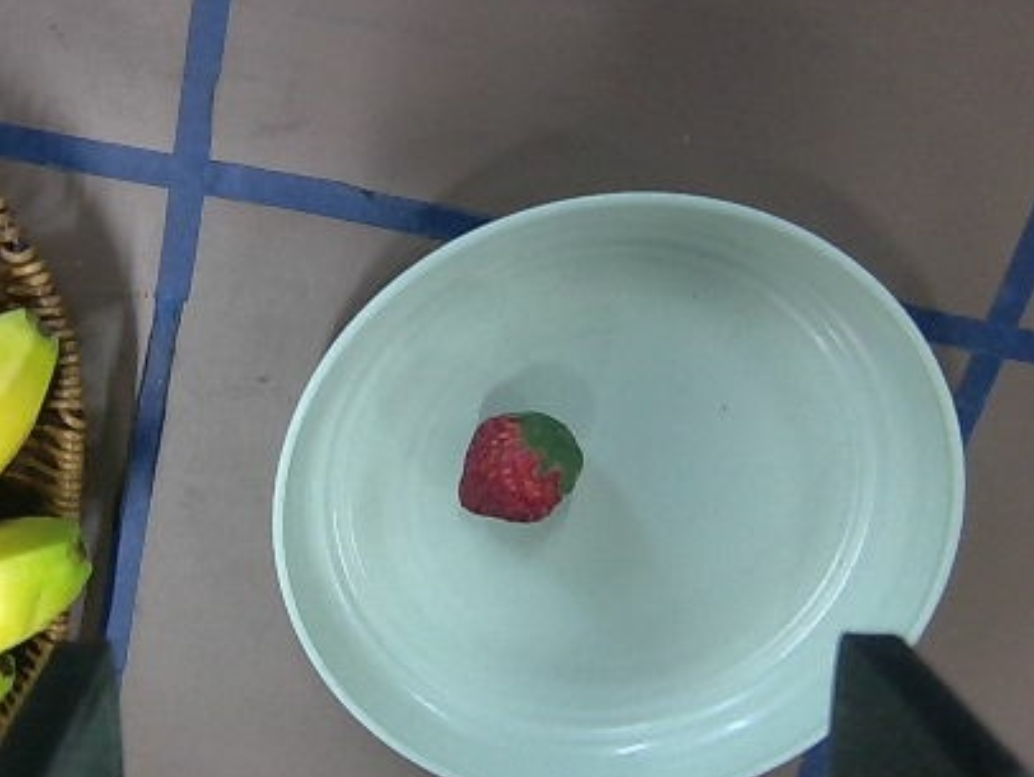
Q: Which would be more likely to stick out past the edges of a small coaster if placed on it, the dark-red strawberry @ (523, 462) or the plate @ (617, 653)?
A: the plate
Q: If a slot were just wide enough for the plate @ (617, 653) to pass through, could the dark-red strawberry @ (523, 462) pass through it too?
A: yes
